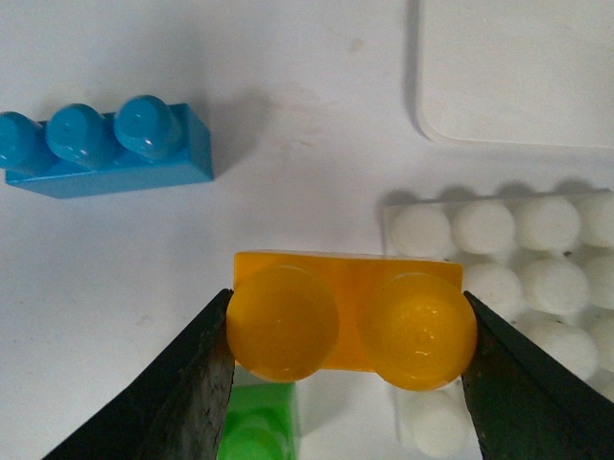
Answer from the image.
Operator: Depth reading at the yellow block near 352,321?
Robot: 0.099 meters
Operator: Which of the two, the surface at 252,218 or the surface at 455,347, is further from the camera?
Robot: The surface at 252,218
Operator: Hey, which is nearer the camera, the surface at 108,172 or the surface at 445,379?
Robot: The surface at 445,379
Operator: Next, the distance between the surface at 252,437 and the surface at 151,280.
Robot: 0.109 meters
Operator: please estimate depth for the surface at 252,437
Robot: 0.151 meters
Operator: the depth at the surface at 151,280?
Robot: 0.218 meters
